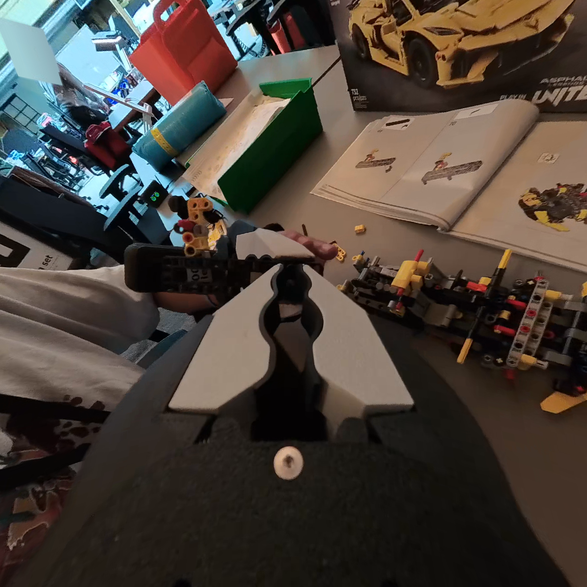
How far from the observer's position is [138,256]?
217 mm

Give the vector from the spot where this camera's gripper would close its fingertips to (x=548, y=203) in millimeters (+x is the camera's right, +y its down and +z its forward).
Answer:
(279, -83, 116)

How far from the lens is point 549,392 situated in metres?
0.206

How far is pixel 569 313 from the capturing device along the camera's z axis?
0.699 feet

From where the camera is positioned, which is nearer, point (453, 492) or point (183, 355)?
point (453, 492)

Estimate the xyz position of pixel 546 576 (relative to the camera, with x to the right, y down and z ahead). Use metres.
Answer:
(0.041, 0.045, 0.040)

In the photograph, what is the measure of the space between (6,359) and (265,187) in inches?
19.02

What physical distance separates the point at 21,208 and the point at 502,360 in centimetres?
154.4

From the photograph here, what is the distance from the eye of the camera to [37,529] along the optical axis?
17.3 centimetres

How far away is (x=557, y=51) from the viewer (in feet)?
0.903

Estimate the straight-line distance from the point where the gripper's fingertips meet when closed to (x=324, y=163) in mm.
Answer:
443

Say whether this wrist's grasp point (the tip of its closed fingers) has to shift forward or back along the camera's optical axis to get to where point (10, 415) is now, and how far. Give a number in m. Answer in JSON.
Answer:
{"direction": "forward", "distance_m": 0.051}

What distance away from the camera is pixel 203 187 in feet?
1.981

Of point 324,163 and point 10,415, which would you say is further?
point 324,163

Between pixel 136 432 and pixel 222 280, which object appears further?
pixel 222 280

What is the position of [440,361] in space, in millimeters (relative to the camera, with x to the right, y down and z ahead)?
(152, 70, 254)

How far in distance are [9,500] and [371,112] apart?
2.352ft

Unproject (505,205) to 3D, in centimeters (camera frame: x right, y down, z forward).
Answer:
(24.9, -10.3, 28.9)

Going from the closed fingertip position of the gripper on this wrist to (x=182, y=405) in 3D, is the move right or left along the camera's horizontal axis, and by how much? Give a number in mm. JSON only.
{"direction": "left", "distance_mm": 28}

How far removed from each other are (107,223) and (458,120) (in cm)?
120.3

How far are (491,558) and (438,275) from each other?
0.271m

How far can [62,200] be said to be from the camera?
1255 mm

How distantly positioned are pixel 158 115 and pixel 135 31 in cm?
320.0

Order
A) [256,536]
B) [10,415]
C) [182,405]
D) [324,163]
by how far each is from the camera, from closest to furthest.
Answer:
[256,536]
[182,405]
[10,415]
[324,163]

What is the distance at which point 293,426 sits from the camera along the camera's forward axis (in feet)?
0.902

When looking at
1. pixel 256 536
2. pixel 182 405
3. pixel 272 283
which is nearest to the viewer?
pixel 256 536

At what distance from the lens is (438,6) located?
31.5 cm
